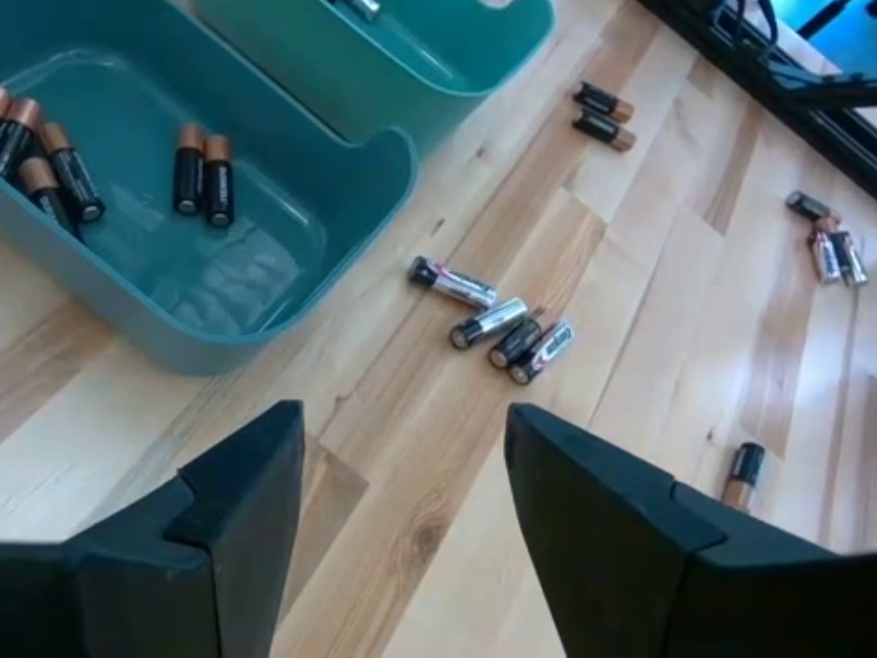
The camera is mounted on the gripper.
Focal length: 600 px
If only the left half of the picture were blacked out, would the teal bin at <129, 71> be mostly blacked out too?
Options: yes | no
yes

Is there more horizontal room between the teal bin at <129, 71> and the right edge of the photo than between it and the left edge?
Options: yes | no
yes

